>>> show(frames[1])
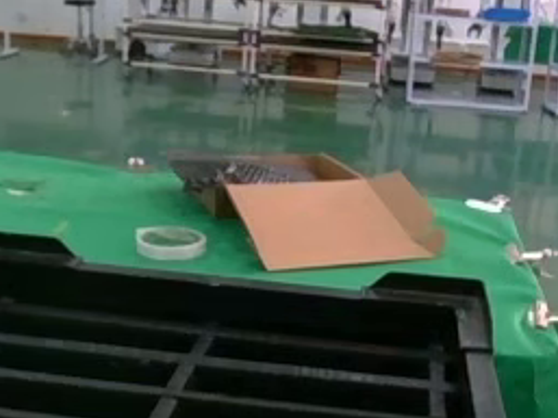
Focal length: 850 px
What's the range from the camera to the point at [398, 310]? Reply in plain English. The point at [398, 310] sits about 51.2 cm away.
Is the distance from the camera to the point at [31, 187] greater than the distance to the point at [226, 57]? no
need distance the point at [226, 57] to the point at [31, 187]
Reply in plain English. Somewhere around 526.4 cm.
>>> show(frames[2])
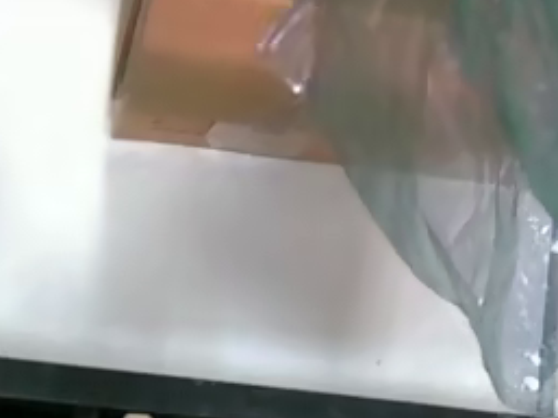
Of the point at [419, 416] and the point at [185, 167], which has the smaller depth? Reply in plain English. The point at [419, 416].
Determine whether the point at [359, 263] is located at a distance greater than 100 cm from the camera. no
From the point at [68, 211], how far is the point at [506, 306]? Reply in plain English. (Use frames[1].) I get 51.7 cm.
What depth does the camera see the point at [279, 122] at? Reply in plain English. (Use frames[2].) Close to 47.4 cm.
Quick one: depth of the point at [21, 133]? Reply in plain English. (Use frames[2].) Its depth is about 48.6 cm.
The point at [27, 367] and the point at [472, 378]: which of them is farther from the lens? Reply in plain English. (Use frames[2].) I think the point at [472, 378].
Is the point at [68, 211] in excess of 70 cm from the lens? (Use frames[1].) yes
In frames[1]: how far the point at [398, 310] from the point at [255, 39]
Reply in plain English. 562.2 cm or so.
